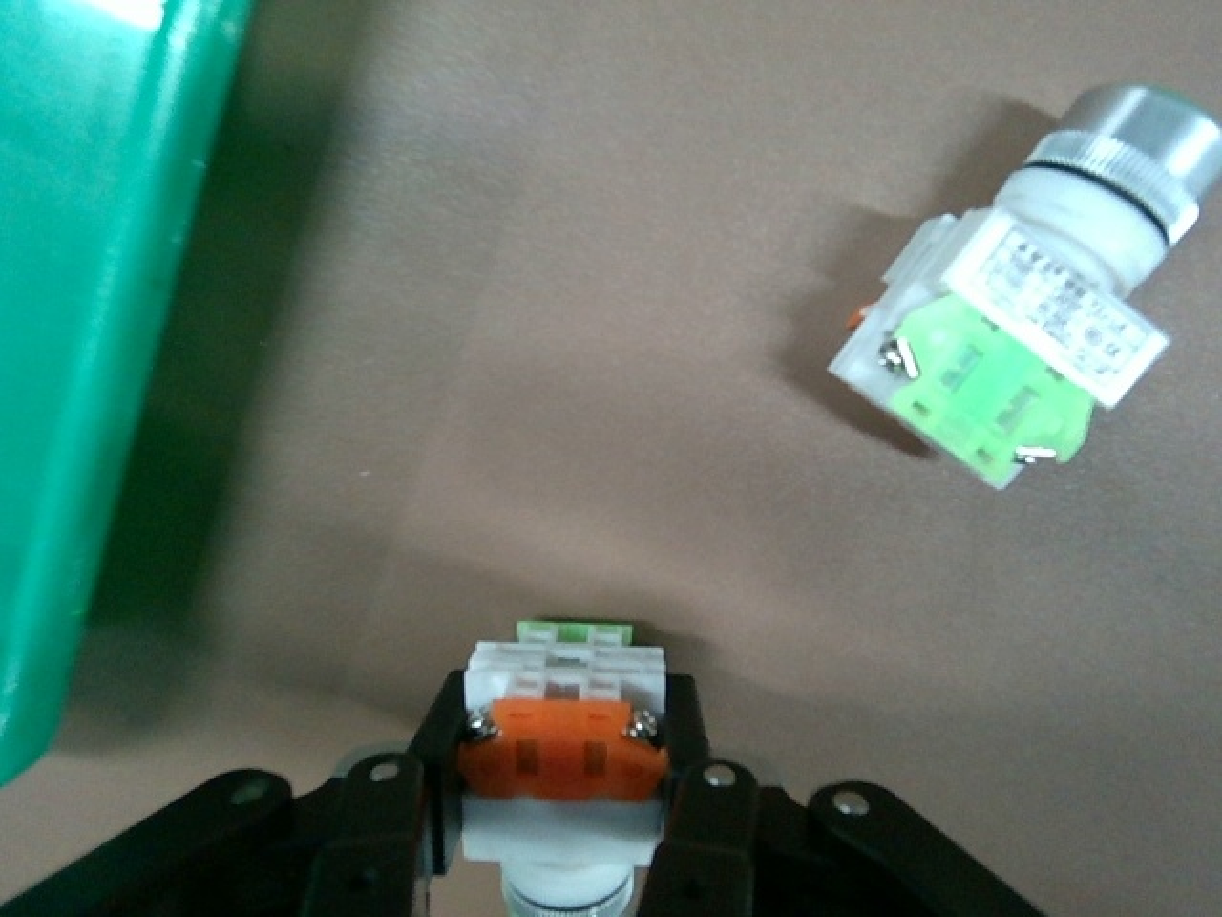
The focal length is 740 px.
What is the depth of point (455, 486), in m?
0.154
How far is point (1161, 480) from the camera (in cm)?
14.9
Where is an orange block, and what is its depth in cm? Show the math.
Pixel: (558, 749)
Edges: (459, 749), (663, 749)
Span in pixels = 663 − 459 = 204 px
Actual span ≈ 3.6 cm
Depth = focal length × actual span / span in pixels = 740 × 3.6 / 204 = 13.1 cm
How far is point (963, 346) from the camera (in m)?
0.118
